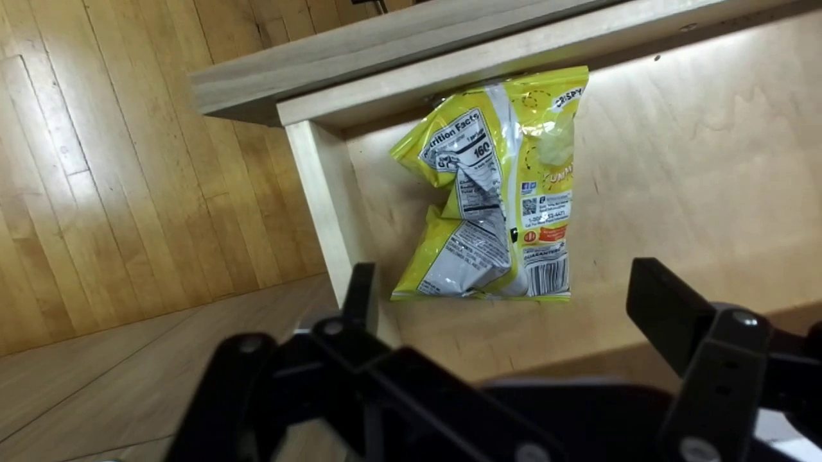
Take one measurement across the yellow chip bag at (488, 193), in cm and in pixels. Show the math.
Real span ≈ 12.3 cm
Edge pixels: (488, 297), (489, 84)
Apparent span = √((489 − 488)² + (297 − 84)²) = 213 px
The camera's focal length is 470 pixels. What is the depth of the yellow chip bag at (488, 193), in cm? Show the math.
Depth = focal length × real span / apparent span = 470 × 12.3 / 213 = 27.1 cm
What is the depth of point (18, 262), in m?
1.104
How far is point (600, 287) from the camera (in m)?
0.331
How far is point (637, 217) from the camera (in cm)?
32.3
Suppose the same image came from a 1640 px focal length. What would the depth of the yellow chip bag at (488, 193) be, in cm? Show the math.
Depth = focal length × real span / apparent span = 1640 × 12.3 / 213 = 94.7 cm
